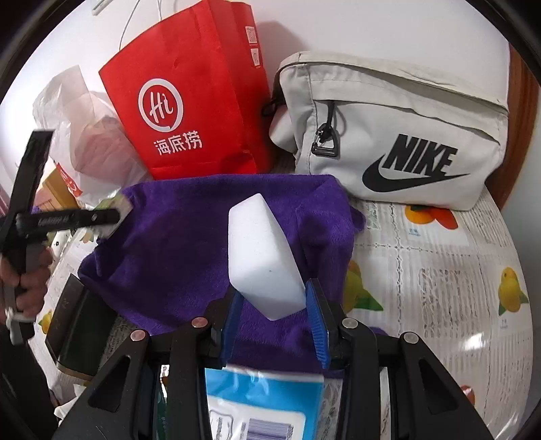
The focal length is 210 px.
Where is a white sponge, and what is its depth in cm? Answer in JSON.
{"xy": [262, 257], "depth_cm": 9.7}
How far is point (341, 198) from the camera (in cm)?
20.8
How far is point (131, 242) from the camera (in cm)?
27.2
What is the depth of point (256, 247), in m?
0.104
